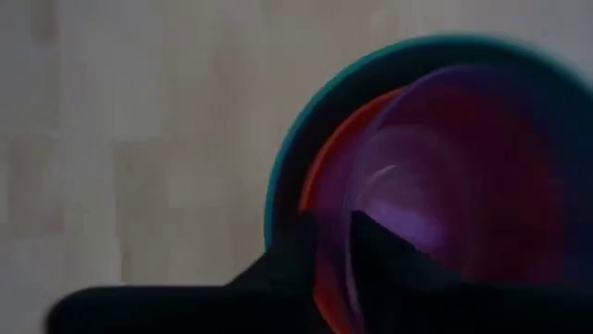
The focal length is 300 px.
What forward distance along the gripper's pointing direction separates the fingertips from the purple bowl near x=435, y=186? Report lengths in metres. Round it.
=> 0.05 meters
